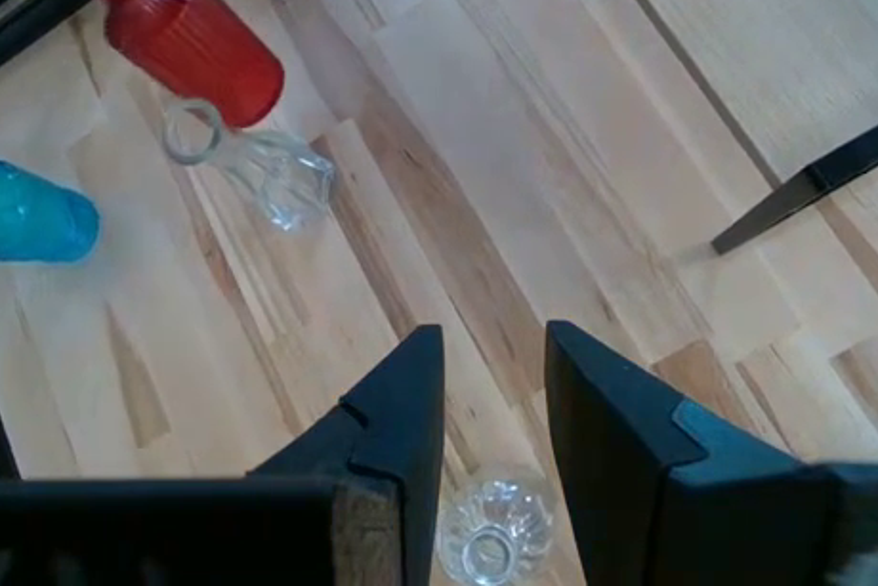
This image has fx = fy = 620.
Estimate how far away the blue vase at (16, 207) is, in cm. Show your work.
True size ≈ 6.5 cm
Endpoints: (16, 167), (16, 260)
Size in pixels = 260 - 167 = 93 px
Depth = focal length × true size / size in pixels = 620 × 6.5 / 93 = 43.3 cm
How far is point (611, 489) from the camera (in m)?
0.075
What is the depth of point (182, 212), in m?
0.472
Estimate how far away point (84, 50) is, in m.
0.515
